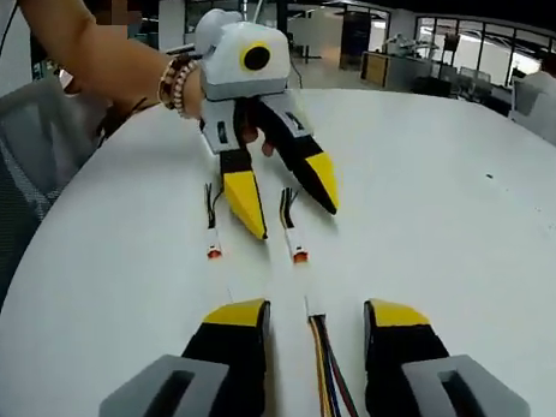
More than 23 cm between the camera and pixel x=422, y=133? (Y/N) Y.
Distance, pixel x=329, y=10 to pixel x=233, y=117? Around 639.8 cm.
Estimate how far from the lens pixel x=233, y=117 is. Around 21.0 cm.
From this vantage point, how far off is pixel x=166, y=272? Around 16.7 cm.
